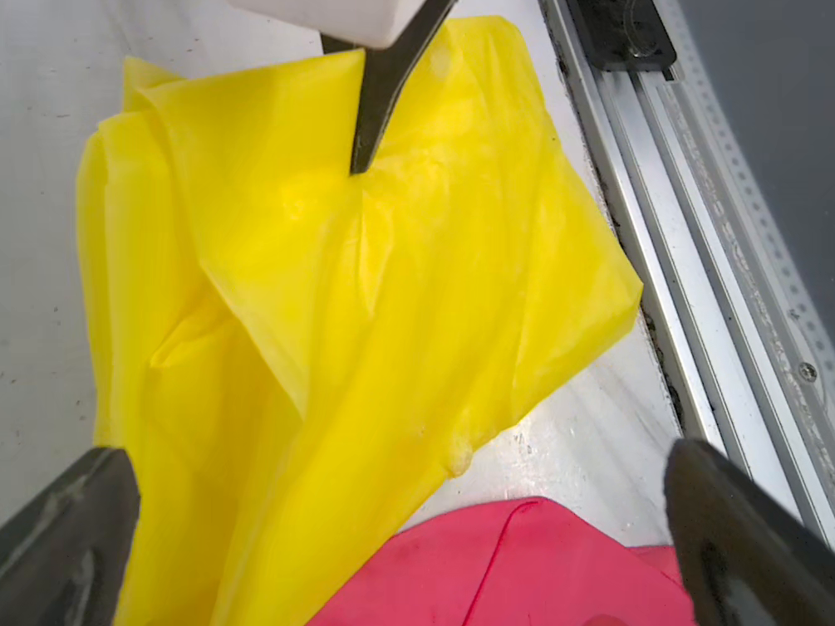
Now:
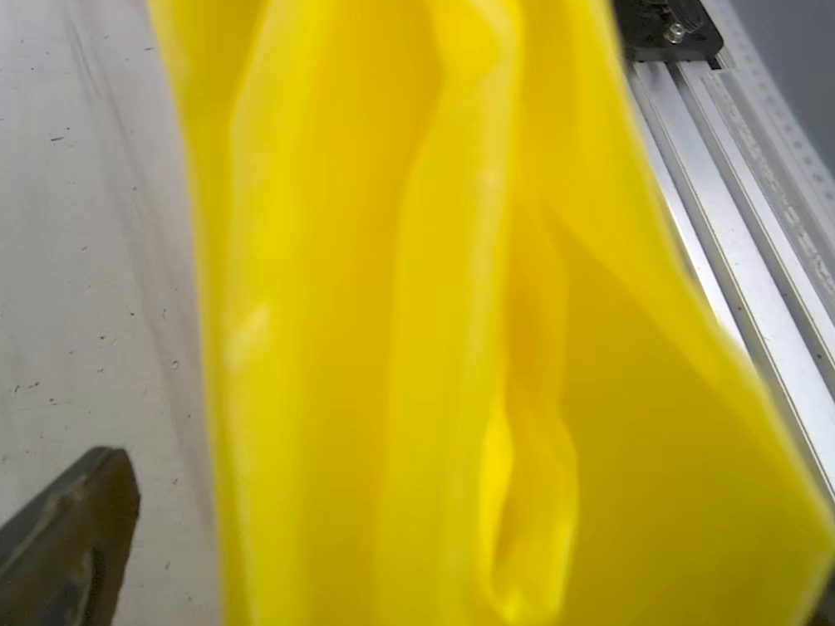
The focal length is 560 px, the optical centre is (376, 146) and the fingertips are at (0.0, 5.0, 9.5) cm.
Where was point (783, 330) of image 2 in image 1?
[704, 299]
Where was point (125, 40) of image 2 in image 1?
[167, 41]
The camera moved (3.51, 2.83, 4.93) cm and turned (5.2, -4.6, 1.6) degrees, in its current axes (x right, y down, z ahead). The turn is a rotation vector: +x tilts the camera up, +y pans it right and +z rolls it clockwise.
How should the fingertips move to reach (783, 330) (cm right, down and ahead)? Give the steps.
Same point in image 1: (704, 299)
Lens distortion: small, but non-square pixels can throw off triangulation
Depth ~ 25.6 cm
Right of the camera ~ 18.5 cm
Down from the camera ~ 7.9 cm
Offset = (right, down, depth) - fingertips = (18.5, 7.9, 25.6) - (0.0, 5.0, 9.5) = (18.5, 2.9, 16.1) cm
Would closing now pinch that exact spot? no
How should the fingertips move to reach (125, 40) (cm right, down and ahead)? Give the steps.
Same point in image 1: (167, 41)
Lens distortion: small
With the camera's turn undone = (167, 41) rotated by (-5.2, 4.6, -1.6) degrees = (217, 100)
Disparity in x = 217 - 125 = 92 px
Pixels from centre = 217 - 376 = -159 px
Depth = (focal length * move right - pixels from centre * move ahead) / disparity = (560 * 3.51 - (-159) * 4.93) / 92 = (1965.6 - (-783.87)) / 92 = 2749.47 / 92 = 29.9 cm
Right of the camera ~ -13.5 cm
Down from the camera ~ -5.3 cm
Offset = (right, down, depth) - fingertips = (-13.5, -5.3, 29.9) - (0.0, 5.0, 9.5) = (-13.5, -10.3, 20.4) cm
Would closing now pinch that exact spot? no
